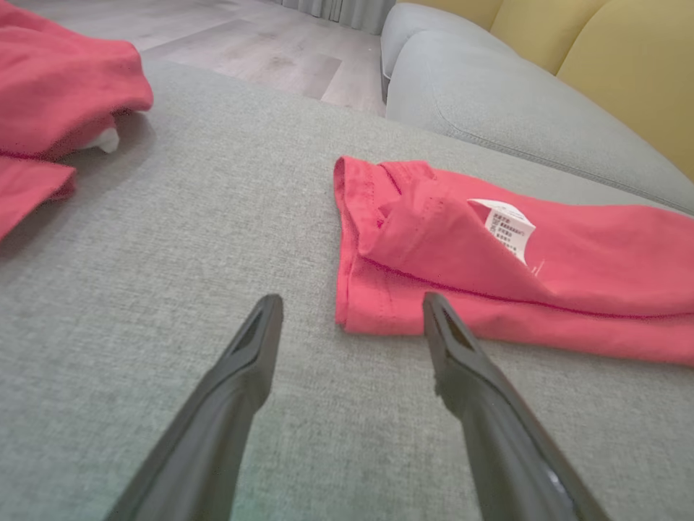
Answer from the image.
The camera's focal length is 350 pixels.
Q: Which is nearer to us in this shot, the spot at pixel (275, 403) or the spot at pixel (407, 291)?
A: the spot at pixel (275, 403)
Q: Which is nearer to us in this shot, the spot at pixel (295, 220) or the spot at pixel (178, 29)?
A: the spot at pixel (295, 220)
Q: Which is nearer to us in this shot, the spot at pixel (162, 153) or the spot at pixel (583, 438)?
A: the spot at pixel (583, 438)
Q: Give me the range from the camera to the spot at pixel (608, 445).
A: approx. 12.4 cm
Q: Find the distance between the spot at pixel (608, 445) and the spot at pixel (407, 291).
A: approx. 9.4 cm
